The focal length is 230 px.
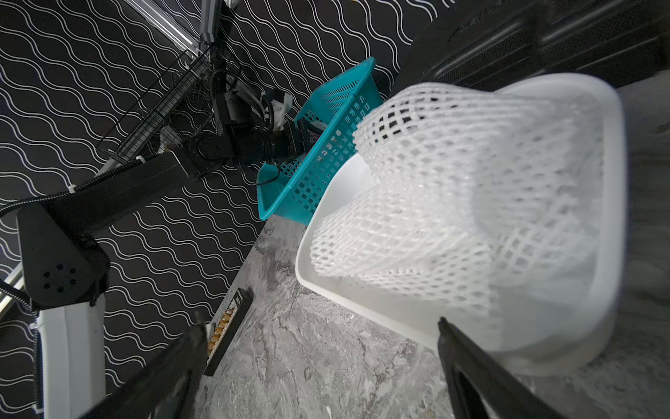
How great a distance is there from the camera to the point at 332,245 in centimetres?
21.7

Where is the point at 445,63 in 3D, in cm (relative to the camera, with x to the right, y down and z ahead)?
(12.4, -13.5, 23.9)

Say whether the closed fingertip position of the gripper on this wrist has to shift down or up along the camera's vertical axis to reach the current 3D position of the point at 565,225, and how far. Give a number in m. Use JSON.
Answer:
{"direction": "up", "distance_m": 0.042}

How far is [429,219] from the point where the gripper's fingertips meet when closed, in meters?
0.087

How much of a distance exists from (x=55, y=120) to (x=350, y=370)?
784 mm

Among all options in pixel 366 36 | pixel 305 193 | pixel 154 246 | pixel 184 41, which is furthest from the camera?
pixel 184 41

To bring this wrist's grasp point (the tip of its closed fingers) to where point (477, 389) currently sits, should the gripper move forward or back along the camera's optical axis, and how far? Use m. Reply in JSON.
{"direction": "back", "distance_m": 0.024}

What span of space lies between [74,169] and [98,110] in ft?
0.480

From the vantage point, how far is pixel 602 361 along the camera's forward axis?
0.112m

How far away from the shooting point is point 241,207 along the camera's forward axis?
0.735 metres

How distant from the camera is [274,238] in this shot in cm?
57.0

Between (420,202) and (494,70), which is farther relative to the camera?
(494,70)

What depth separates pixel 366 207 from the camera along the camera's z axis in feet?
0.619

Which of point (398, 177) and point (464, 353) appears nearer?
point (464, 353)

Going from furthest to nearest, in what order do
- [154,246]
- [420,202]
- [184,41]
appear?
[184,41], [154,246], [420,202]

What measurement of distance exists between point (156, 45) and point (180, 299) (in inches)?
25.60

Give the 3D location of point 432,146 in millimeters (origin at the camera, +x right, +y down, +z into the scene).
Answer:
(61, -31, 132)

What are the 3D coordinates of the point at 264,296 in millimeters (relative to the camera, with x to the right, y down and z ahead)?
(-114, 161, 443)

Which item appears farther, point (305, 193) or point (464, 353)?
point (305, 193)

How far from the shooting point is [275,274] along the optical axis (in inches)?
17.92

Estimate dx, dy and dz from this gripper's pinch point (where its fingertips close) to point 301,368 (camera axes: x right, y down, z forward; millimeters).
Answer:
(-27, 123, 171)

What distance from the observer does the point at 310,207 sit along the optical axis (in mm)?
328

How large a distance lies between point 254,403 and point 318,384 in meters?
0.122

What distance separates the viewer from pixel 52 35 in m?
0.542

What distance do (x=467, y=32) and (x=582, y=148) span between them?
0.634 feet

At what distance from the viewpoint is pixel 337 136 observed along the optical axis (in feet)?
0.998

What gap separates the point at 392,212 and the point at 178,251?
0.664 metres
